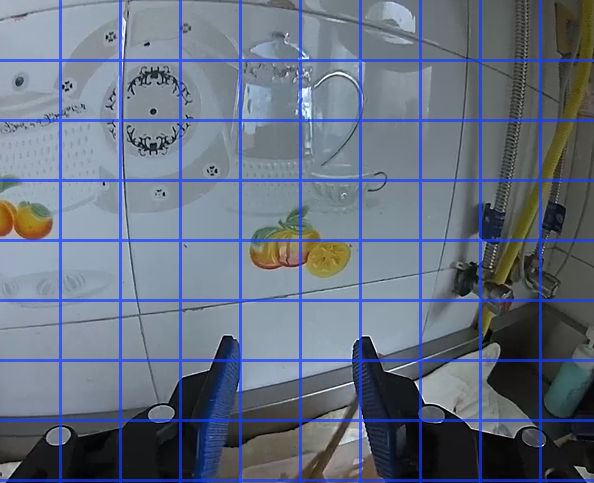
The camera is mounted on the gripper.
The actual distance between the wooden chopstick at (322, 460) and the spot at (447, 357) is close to 27.0 centimetres.
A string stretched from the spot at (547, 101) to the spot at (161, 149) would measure 51.5 centimetres.
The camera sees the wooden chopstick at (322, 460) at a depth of 24.2 centimetres.
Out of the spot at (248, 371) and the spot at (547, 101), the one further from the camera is the spot at (547, 101).
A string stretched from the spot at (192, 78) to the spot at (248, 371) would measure 27.7 centimetres.
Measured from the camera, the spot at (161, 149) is 24.2 centimetres away.
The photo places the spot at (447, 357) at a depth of 43.7 centimetres.
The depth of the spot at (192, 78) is 23.2 centimetres.
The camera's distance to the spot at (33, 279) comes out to 22.8 centimetres.
